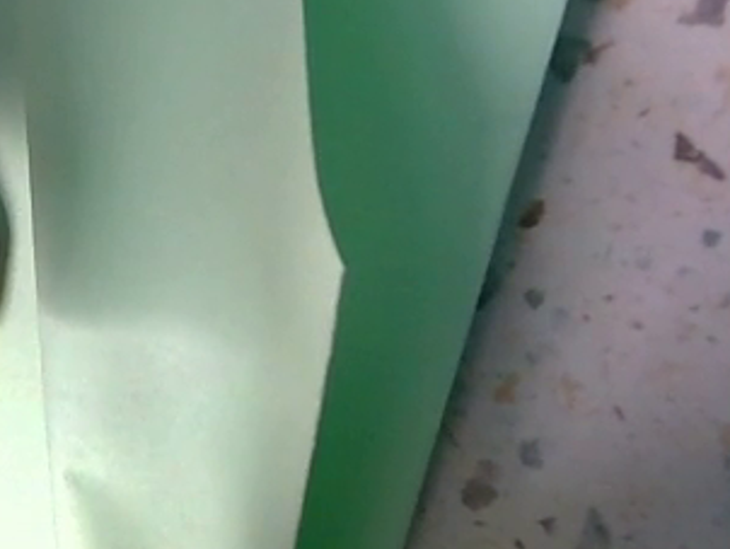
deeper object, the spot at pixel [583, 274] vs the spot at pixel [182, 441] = spot at pixel [182, 441]
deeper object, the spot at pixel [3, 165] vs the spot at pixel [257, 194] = spot at pixel [3, 165]
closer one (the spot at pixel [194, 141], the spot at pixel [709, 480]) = spot at pixel [709, 480]
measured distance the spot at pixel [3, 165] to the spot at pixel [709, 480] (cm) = 8.4
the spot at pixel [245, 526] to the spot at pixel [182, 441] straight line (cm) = 1.1
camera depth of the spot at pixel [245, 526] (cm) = 8.9
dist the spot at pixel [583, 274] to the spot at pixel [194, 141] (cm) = 3.9
